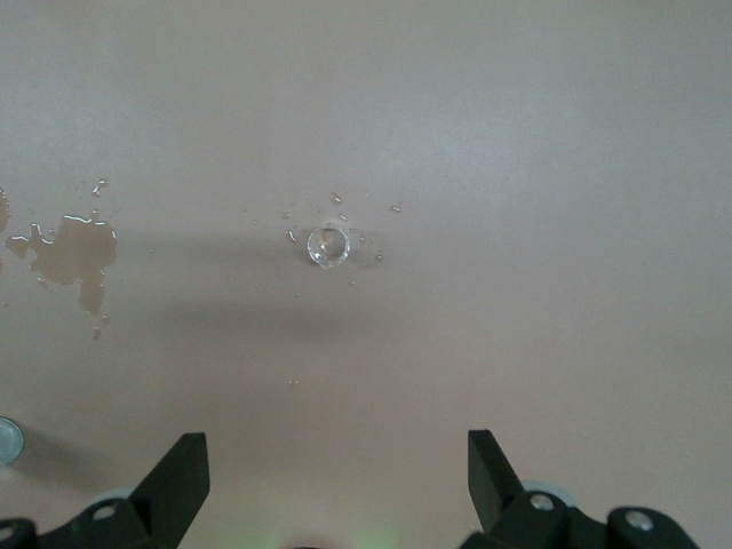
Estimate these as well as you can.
Question: Distance of the point at 81,502 from the lens? I need it in m. Round it.
Answer: The point at 81,502 has a depth from the camera of 0.68m.

Question: Tell me the distance from the viewpoint to the point at 89,36. I need it in m. Round it.
Answer: The distance between the camera and the point at 89,36 comes out to 0.55m.

Question: What's the z-distance of the point at 615,352 from the camera? I need it in m. Round it.
Answer: The point at 615,352 lies at roughly 0.62m from the camera.

Question: Now find how far the point at 81,502 is from the point at 254,462. I need it in m. Round it.
Answer: distance from the point at 254,462 to the point at 81,502 is roughly 0.28m

Question: how far away is the point at 289,483 from the camera in this shot
I need it in m. Round it.
Answer: The point at 289,483 appears at a camera distance of 0.67m.

Question: How far back from the lens is the point at 254,462? I need it in m. Round it.
Answer: The distance from the camera to the point at 254,462 is 0.66m.

Question: Estimate how far from the lens the point at 0,228 is. I need it in m. Round it.
Answer: By my estimate, the point at 0,228 is 0.60m from the camera.

